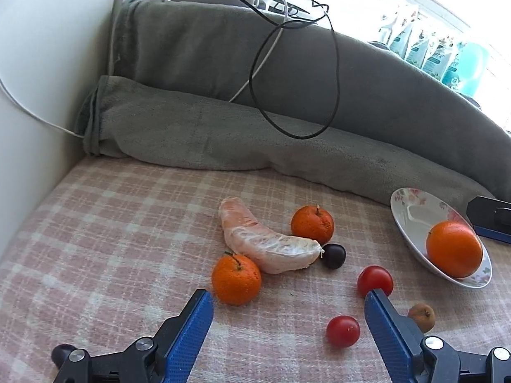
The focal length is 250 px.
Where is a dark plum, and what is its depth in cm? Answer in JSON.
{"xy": [332, 256], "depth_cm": 23.0}
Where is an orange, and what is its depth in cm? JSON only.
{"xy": [454, 249], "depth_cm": 23.4}
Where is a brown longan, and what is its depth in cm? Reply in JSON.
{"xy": [422, 317], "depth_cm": 19.2}
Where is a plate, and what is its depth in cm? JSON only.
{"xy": [408, 209], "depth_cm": 32.8}
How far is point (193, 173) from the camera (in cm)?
28.1
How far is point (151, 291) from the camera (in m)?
0.163
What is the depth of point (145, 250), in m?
0.188
